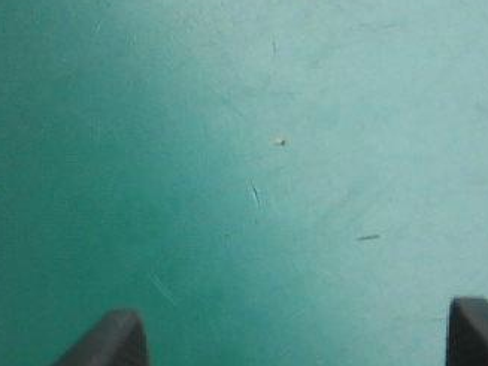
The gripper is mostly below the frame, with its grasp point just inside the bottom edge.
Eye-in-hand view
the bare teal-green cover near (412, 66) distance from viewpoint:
32.3 cm
